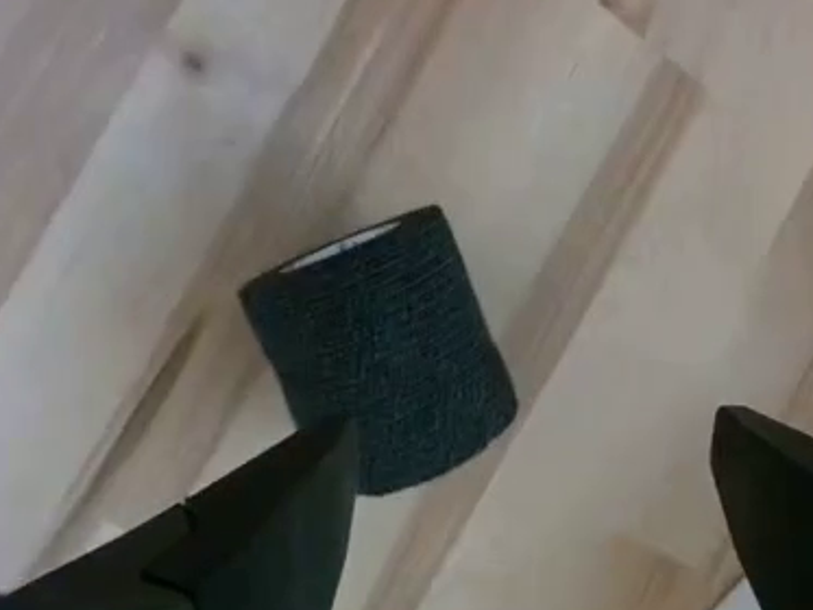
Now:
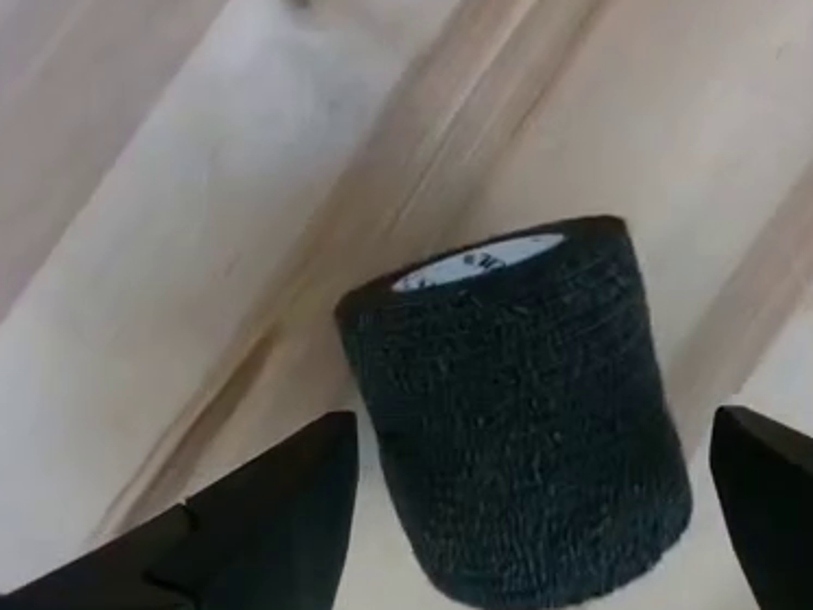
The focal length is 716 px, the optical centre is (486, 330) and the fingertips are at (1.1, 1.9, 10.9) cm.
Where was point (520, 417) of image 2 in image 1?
[368, 349]
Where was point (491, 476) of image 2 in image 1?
[353, 393]
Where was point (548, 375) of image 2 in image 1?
[383, 318]
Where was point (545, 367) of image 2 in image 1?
[381, 312]
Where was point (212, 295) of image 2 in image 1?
[149, 294]
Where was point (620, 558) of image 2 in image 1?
[453, 445]
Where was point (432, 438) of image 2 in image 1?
[311, 372]
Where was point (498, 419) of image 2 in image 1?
[351, 353]
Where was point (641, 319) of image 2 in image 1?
[458, 273]
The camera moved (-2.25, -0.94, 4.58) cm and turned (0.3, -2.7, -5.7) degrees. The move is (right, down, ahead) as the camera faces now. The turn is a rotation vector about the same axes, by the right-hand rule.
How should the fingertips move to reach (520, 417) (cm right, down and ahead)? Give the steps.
Match in image 1: (368, 349)
Lens distortion: small
Without the rotation = (368, 349) rotated by (-0.3, 2.7, 5.7) degrees = (401, 343)
Disparity in x = 401 - 520 = -119 px
Pixels from centre = 401 - 486 = -85 px
Depth = (focal length · move right - pixels from centre · move ahead) / disparity = (716 · (-2.25) - (-85) · 4.58) / (-119) = (-1611 - (-389.3)) / (-119) = -1221.7 / (-119) = 10.3 cm
Right of the camera = (x - centre x) · depth / focal length = (520 - 486) · 10.3 / 716 = 0.5 cm
Down from the camera = (y - centre y) · depth / focal length = (417 - 330) · 10.3 / 716 = 1.3 cm
Offset = (right, down, depth) - fingertips = (0.5, 1.3, 10.3) - (1.1, 1.9, 10.9) = (-0.6, -0.6, -0.6) cm
Is that point where the fingertips would close? yes
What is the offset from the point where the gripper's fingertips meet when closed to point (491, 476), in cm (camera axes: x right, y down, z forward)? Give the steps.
Match in image 1: (353, 393)
Lens distortion: small
Without the rotation = (353, 393) rotated by (-0.3, 2.7, 5.7) degrees = (382, 385)
Disparity in x = 382 - 491 = -109 px
Pixels from centre = 382 - 486 = -104 px
Depth = (focal length · move right - pixels from centre · move ahead) / disparity = (716 · (-2.25) - (-104) · 4.58) / (-109) = (-1611 - (-476.32)) / (-109) = -1134.68 / (-109) = 10.4 cm
Right of the camera = (x - centre x) · depth / focal length = (491 - 486) · 10.4 / 716 = 0.1 cm
Down from the camera = (y - centre y) · depth / focal length = (476 - 330) · 10.4 / 716 = 2.1 cm
Offset = (right, down, depth) - fingertips = (0.1, 2.1, 10.4) - (1.1, 1.9, 10.9) = (-1.0, 0.2, -0.5) cm
Is that point where the fingertips would close? yes
